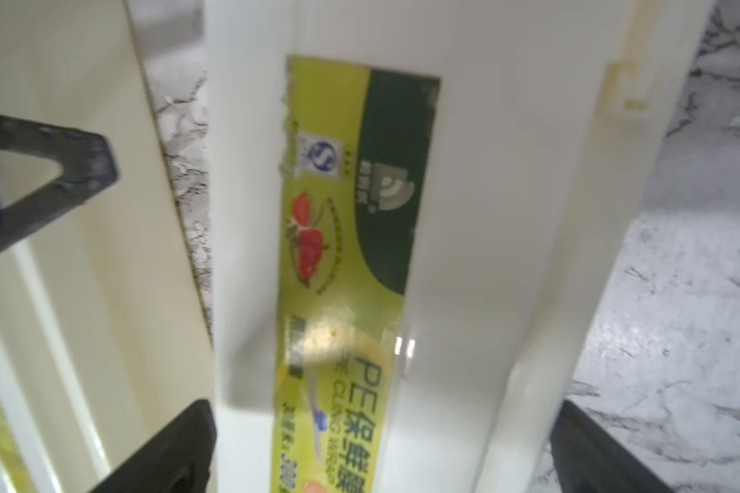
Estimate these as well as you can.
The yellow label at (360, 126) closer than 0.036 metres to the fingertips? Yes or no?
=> no
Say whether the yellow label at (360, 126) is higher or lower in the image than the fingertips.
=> higher
